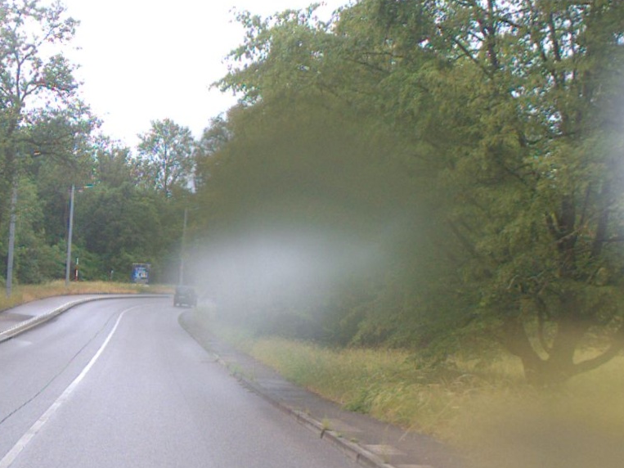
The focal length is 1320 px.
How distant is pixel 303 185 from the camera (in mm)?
27522

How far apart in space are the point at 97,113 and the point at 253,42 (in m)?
42.5

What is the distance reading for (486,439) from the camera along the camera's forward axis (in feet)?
50.4

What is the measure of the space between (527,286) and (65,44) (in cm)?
5063

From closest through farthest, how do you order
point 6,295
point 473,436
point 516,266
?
1. point 473,436
2. point 516,266
3. point 6,295

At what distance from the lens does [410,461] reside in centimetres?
1412

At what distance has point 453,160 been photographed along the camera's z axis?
26.9 m

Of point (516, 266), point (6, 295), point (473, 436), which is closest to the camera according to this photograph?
point (473, 436)

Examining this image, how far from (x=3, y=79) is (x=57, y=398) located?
153ft

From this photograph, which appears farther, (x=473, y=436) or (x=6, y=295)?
(x=6, y=295)

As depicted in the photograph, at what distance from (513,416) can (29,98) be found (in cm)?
5798

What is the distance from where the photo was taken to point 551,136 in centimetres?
2291

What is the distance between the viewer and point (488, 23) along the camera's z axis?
1067 inches

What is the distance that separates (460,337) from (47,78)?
48.3 meters

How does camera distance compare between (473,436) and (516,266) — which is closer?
(473,436)

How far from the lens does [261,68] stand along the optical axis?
26.9m

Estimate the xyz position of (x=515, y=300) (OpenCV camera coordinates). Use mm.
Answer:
(3516, 1110, 23433)

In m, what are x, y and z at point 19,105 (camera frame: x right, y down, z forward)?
(-14.98, -6.30, 67.00)

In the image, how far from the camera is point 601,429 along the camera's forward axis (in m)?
12.6

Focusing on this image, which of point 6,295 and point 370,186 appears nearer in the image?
point 370,186

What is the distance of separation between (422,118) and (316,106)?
2.27m

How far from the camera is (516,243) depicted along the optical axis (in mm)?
22358

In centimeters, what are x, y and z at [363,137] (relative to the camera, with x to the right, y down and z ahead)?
(92, -167, 2436)
